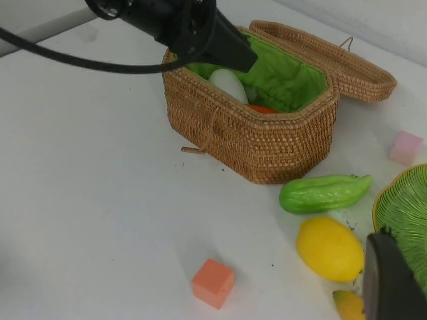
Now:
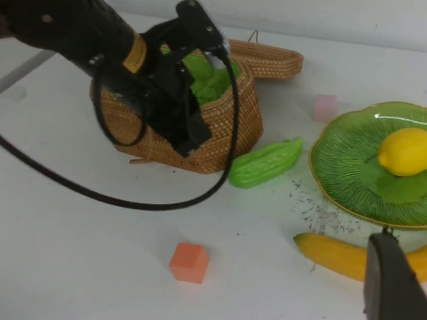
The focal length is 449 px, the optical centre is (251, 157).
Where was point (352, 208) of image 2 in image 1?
hidden
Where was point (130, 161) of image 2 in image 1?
[182, 147]
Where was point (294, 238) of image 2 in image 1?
[334, 293]
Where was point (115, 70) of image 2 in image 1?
moved
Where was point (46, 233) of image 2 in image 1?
[78, 197]
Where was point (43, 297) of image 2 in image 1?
[57, 268]
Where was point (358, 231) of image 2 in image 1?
hidden
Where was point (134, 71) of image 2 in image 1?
moved
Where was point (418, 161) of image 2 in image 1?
out of view
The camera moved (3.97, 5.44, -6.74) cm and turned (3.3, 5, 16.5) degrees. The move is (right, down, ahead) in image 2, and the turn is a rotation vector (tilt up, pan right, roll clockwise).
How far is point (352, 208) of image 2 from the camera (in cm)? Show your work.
Match in image 1: hidden, so can't triangulate
Estimated depth ≈ 62.1 cm
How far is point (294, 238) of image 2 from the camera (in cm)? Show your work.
Match in image 1: (334, 293)
Lens distortion: small
With the camera's turn undone = (334, 293) rotated by (-3.3, -5, -16.5) degrees = (334, 295)
Shift in y = 295 - 238 = 57 px
Pixels from centre = 295 - 157 = 138 px
Depth = (focal length · move down - pixels from centre · move ahead) / shift = (449 · 5.44 - 138 · (-6.74)) / 57 = (2442.56 - (-930.12)) / 57 = 3372.68 / 57 = 59.2 cm
